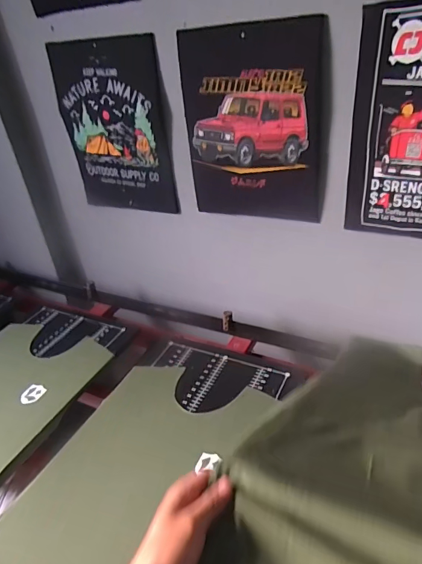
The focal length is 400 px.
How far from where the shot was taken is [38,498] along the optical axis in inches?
28.67

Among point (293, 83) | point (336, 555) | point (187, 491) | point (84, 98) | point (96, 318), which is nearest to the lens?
point (336, 555)

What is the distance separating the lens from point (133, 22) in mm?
841

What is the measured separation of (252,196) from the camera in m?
0.935

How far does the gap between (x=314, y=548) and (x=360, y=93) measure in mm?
694

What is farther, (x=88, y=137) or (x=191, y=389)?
(x=88, y=137)

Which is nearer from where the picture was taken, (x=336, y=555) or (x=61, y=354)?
(x=336, y=555)

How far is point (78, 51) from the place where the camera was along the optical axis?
36.35 inches

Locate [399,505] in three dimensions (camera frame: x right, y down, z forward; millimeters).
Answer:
(197, 233, 424)

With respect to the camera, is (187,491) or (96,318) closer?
(187,491)

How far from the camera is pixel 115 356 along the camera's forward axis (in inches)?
41.30

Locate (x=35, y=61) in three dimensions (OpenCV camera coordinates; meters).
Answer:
(-0.450, -0.565, 1.040)

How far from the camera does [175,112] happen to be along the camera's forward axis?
91.9 cm

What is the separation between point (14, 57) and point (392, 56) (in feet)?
2.964

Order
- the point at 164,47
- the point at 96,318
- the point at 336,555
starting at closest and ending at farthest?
the point at 336,555 → the point at 164,47 → the point at 96,318

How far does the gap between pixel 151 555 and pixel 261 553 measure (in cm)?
10.0

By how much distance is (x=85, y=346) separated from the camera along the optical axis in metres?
1.079

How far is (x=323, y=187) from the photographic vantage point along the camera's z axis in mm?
854

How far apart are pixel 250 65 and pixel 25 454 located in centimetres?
89.9

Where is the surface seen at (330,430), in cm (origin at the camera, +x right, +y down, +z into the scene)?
(15.4, 19.2, 52.5)

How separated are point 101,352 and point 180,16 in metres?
0.781

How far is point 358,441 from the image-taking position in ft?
1.678

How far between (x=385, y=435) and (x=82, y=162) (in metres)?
0.969
